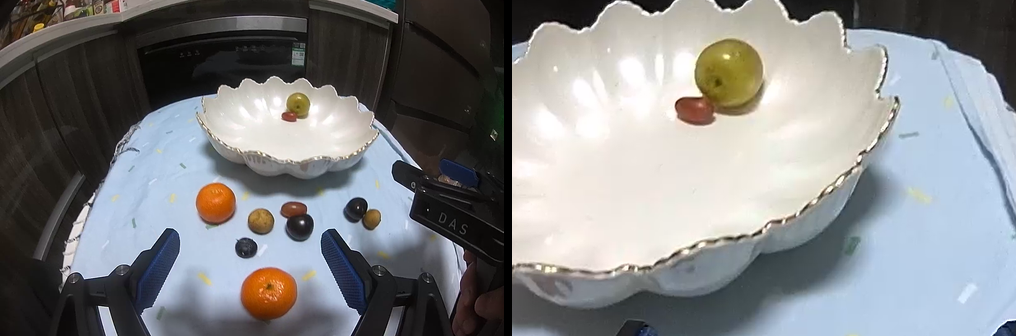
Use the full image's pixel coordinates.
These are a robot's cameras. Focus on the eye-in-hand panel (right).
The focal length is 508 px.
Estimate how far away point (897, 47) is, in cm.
43.7
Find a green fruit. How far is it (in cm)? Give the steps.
Pixel: (729, 70)
Endpoints: (729, 38), (729, 113)
Apparent size = 113 − 38 = 75 px
Physical size ≈ 5.2 cm
Distance = focal length × physical size / apparent size = 508 × 5.2 / 75 = 35.2 cm
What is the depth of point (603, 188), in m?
0.292
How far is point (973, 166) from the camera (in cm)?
31.9
